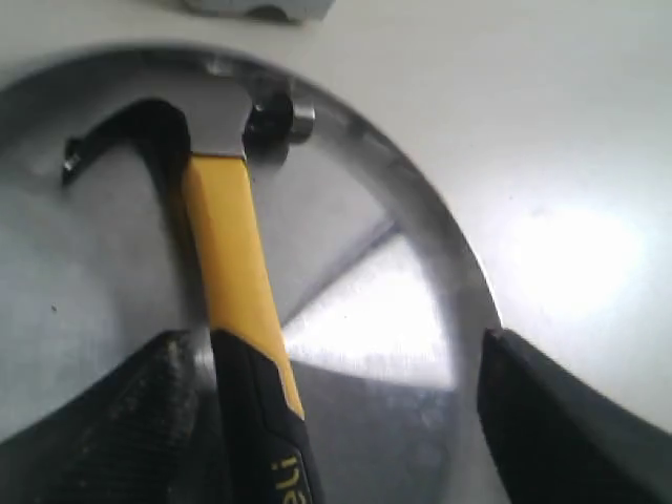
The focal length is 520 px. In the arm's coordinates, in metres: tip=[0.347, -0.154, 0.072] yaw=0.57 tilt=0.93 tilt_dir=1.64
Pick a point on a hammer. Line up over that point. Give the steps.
Hammer: at (200, 167)
Where the gripper would land: (225, 395)
Gap right in the image ≈ -0.017 m
Gap up in the image ≈ 0.085 m
Image right, in the arm's axes = (cos(yaw), sin(yaw)) = (cos(0.57), sin(0.57)) = (0.842, 0.540)
Image up, in the arm's axes = (-sin(yaw), cos(yaw)) = (-0.540, 0.842)
Move = gap right × image right + gap up × image up = -0.017 × (0.842, 0.540) + 0.085 × (-0.540, 0.842) = (-0.060, 0.062) m
Goal = tip + move = (0.347, -0.154) + (-0.060, 0.062) = (0.287, -0.092) m
Length of the move = √((-0.060)² + 0.062²) = 0.086 m
Lined up before the move (within 0.02 m)? 0.086 ≥ 0.02, so no
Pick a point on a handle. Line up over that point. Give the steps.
Handle: at (271, 464)
Where the gripper would land: (225, 395)
Gap right in the image ≈ 0.014 m
Gap up in the image ≈ -0.021 m
Image right, in the arm's axes = (cos(yaw), sin(yaw)) = (cos(0.57), sin(0.57)) = (0.842, 0.540)
Image up, in the arm's axes = (-sin(yaw), cos(yaw)) = (-0.540, 0.842)
Move = gap right × image right + gap up × image up = 0.014 × (0.842, 0.540) + (-0.021) × (-0.540, 0.842) = (0.023, -0.010) m
Goal = tip + move = (0.347, -0.154) + (0.023, -0.010) = (0.370, -0.164) m
Length of the move = √(0.023² + (-0.010)²) = 0.025 m
Lined up before the move (within 0.02 m)? 0.025 ≥ 0.02, so no
